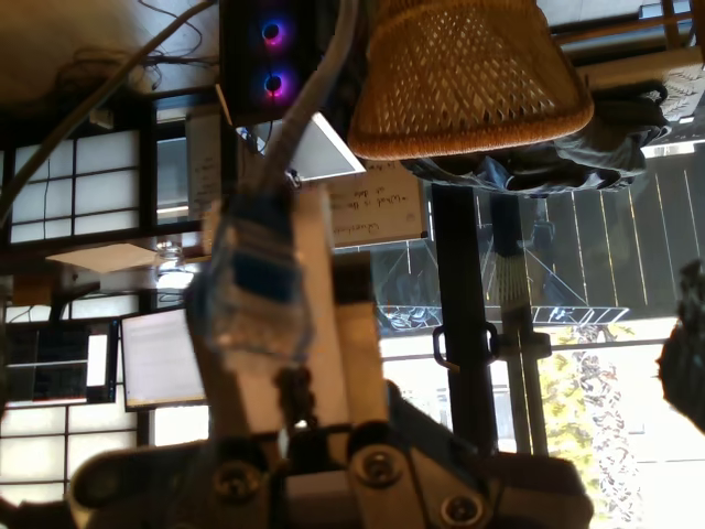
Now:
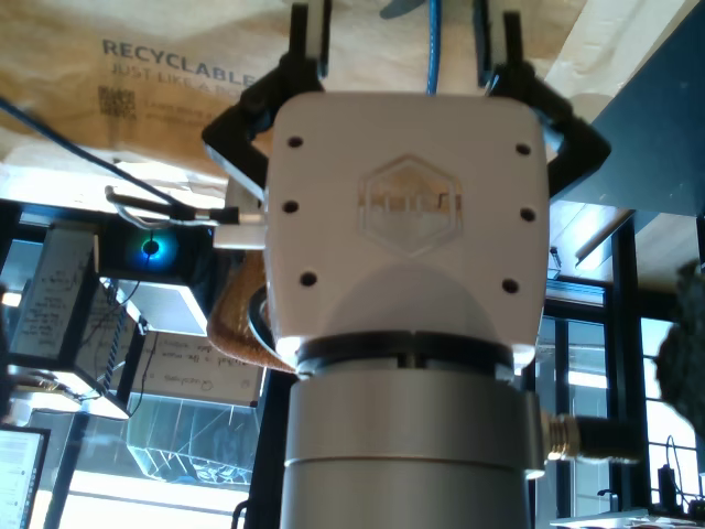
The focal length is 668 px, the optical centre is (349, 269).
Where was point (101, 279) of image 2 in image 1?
[238, 130]
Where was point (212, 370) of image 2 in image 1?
[374, 213]
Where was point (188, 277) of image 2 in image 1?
[318, 102]
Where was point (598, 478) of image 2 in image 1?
out of view
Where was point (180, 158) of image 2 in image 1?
out of view
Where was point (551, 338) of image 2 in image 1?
out of view
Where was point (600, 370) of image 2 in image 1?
out of view
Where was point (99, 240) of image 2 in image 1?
[222, 91]
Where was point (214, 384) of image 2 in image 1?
[380, 225]
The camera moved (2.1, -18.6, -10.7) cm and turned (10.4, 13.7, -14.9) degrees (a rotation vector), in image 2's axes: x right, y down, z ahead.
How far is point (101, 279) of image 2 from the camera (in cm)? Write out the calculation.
Match in image 1: (238, 130)
Lens distortion: small
Without the rotation = (238, 130) rotated by (-10.4, -13.7, 14.9) degrees = (97, 202)
Shift in y = 202 - 279 = -77 px
Pixels from centre = 202 - 269 = -67 px
Depth = (focal length · move down - pixels from centre · move ahead) / shift = (668 · (-18.6) - (-67) · (-10.7)) / (-77) = (-12424.8 - 716.9) / (-77) = -13141.7 / (-77) = 170.7 cm
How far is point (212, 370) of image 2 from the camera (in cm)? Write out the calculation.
Match in image 1: (374, 213)
Lens distortion: small
Without the rotation = (374, 213) rotated by (-10.4, -13.7, 14.9) degrees = (212, 321)
Shift in y = 321 - 370 = -49 px
Pixels from centre = 321 - 269 = 52 px
Depth = (focal length · move down - pixels from centre · move ahead) / shift = (668 · (-18.6) - 52 · (-10.7)) / (-49) = (-12424.8 - (-556.4)) / (-49) = -11868.4 / (-49) = 242.2 cm
